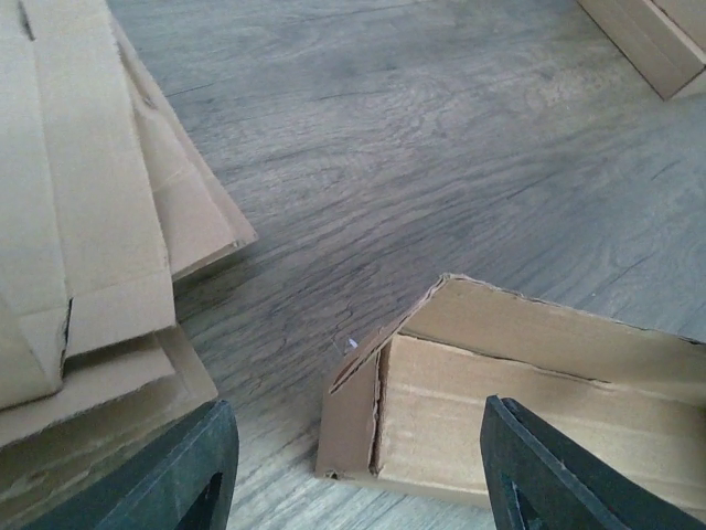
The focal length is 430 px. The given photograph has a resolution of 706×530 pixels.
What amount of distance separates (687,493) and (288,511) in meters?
0.170

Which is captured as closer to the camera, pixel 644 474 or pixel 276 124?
pixel 644 474

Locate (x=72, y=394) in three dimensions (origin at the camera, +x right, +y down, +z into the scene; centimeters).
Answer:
(-11.0, 4.9, 16.5)

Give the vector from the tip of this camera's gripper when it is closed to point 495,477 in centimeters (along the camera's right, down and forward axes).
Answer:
(2.7, 0.7, -0.9)

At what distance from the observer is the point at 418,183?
1.097ft

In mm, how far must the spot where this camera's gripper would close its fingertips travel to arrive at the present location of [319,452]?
134

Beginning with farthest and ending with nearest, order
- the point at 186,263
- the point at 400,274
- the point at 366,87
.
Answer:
the point at 366,87 → the point at 400,274 → the point at 186,263

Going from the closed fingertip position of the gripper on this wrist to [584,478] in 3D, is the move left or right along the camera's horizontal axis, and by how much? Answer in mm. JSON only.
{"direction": "right", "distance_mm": 30}

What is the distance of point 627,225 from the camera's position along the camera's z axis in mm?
388

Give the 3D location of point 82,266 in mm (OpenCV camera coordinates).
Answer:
(-136, -1, 211)

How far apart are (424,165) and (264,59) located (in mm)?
155

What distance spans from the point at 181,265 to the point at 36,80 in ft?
0.481

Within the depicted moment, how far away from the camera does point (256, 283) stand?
0.259 m

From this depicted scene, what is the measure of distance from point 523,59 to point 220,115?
33.8 centimetres

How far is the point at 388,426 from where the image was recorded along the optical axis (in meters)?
0.142

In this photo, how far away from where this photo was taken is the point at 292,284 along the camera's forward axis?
10.46 inches

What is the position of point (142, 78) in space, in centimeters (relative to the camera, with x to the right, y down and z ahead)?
(-14.5, -12.9, 29.0)

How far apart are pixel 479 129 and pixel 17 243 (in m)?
0.346

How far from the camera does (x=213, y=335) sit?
0.238m

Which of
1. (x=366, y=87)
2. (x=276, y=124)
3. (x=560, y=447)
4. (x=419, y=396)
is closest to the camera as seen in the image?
(x=560, y=447)

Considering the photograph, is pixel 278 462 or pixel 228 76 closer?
pixel 278 462

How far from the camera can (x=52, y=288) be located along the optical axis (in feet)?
0.675

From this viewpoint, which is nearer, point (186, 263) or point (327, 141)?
point (186, 263)

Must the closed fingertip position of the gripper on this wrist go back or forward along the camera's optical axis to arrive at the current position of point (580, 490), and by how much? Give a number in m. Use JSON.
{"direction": "back", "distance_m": 0.039}

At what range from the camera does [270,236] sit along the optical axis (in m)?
0.276

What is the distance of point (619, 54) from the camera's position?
1.751ft

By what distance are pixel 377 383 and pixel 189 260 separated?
0.123 meters
